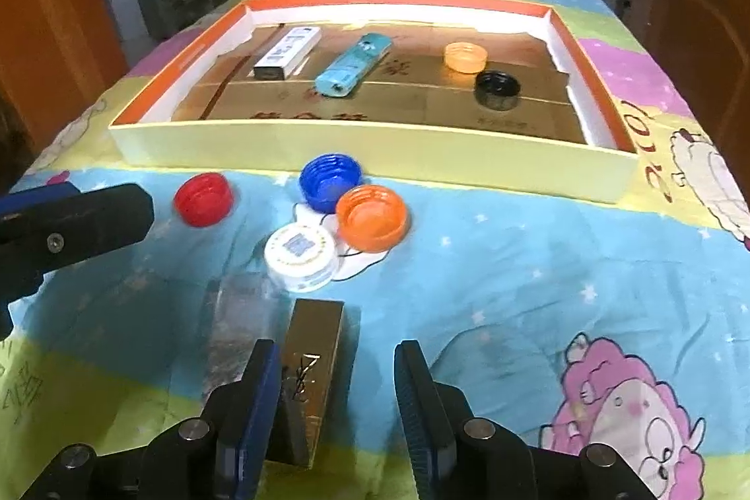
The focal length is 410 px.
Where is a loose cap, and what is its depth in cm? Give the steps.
Location: (372, 216)
Opposite edges: (337, 218), (410, 218)
Span in the image = 410 − 337 = 73 px
Real span ≈ 3.2 cm
Distance = focal length × real span ÷ span in the image = 410 × 3.2 ÷ 73 = 18.0 cm
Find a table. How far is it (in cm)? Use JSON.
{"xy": [546, 269], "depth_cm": 16.0}
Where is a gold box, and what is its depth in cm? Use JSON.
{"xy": [312, 355], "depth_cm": 13.1}
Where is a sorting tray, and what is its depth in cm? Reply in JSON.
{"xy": [368, 150], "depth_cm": 19.2}
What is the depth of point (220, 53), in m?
0.33
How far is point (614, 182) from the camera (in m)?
0.17
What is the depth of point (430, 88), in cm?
25.1
